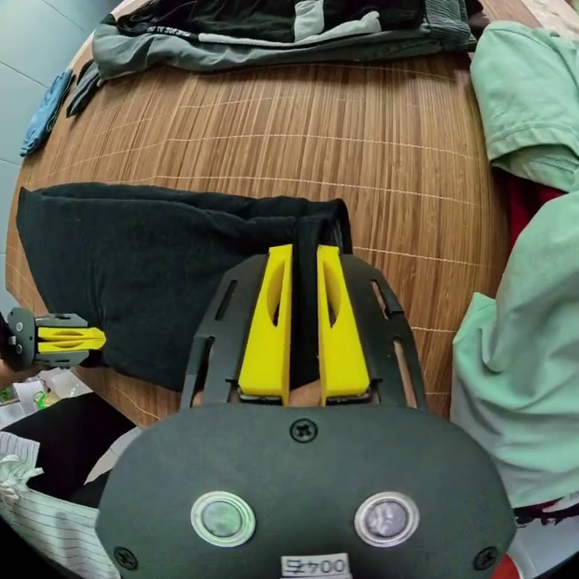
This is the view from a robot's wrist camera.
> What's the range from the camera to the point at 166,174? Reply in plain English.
Close to 27.8 cm.
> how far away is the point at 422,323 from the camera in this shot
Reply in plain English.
It's 21.3 cm away.
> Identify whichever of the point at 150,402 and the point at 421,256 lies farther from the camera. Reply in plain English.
The point at 150,402 lies farther out.
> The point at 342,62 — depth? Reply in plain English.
The point at 342,62 sits about 20.3 cm away.
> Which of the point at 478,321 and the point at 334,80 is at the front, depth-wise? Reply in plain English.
Going with the point at 478,321.
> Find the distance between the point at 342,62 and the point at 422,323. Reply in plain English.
Around 35.7 cm, point to point.
